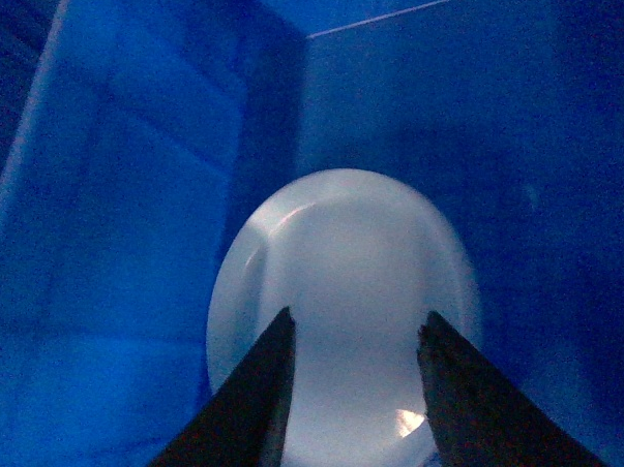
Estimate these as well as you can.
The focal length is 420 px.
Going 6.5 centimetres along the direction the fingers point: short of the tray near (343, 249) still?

yes

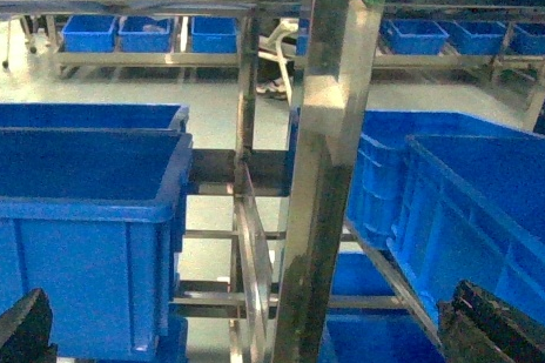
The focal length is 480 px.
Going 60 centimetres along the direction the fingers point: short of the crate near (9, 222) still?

no

